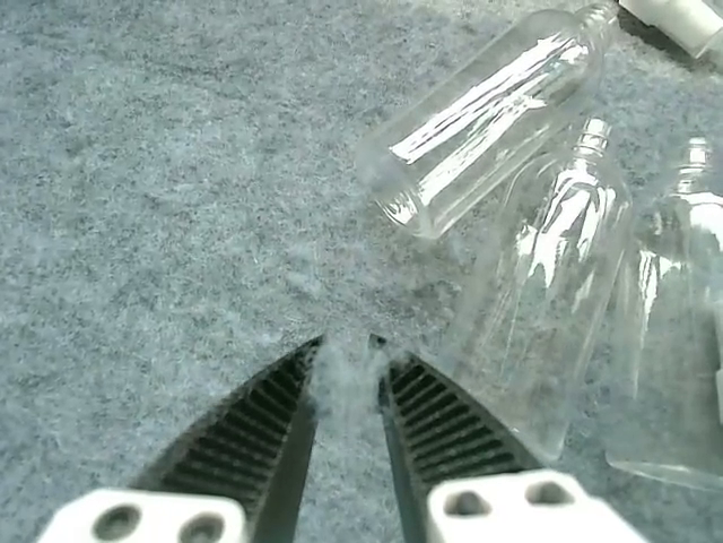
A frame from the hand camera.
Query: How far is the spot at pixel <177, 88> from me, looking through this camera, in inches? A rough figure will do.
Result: 9 inches
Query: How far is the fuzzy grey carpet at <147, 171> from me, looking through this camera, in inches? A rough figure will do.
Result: 8 inches
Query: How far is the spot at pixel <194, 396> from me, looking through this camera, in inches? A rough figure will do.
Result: 7 inches
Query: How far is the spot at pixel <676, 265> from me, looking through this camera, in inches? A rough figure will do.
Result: 7 inches
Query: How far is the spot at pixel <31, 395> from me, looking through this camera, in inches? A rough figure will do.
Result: 7 inches
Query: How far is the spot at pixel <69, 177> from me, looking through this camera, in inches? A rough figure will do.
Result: 8 inches
